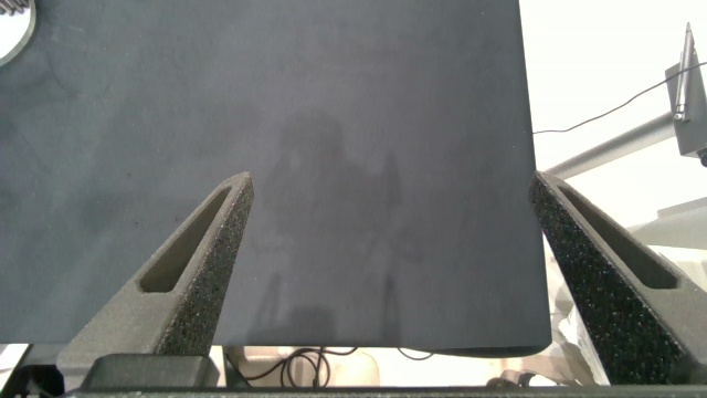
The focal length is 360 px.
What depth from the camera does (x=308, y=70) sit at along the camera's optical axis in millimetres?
380

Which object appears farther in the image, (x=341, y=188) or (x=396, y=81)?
(x=396, y=81)

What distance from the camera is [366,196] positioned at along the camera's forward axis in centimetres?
35.8

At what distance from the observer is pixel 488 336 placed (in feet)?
1.135

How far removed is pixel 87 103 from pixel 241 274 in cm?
21.3

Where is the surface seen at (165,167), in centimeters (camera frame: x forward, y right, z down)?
(32.7, -17.7, -2.9)

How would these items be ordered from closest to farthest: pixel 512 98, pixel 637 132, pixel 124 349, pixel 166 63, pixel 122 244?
pixel 124 349
pixel 122 244
pixel 166 63
pixel 512 98
pixel 637 132

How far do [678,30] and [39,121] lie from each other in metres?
0.929

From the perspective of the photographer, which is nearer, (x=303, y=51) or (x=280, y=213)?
(x=280, y=213)

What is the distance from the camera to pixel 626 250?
0.089 m

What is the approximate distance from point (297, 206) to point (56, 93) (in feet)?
0.793

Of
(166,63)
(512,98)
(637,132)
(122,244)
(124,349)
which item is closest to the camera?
(124,349)

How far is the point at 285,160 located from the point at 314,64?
0.372ft

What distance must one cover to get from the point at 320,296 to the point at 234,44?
0.886 ft

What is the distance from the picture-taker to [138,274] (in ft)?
0.263

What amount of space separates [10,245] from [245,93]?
0.233m

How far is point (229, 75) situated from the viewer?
1.184 feet

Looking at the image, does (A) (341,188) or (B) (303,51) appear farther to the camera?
(B) (303,51)

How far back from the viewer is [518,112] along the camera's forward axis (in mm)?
418

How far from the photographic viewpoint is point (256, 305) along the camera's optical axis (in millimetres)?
314

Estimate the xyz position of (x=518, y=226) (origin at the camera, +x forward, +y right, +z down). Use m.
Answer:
(0.382, 0.171, 0.028)

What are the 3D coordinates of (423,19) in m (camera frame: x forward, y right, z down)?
(0.424, 0.077, -0.214)

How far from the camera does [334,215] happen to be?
347 millimetres
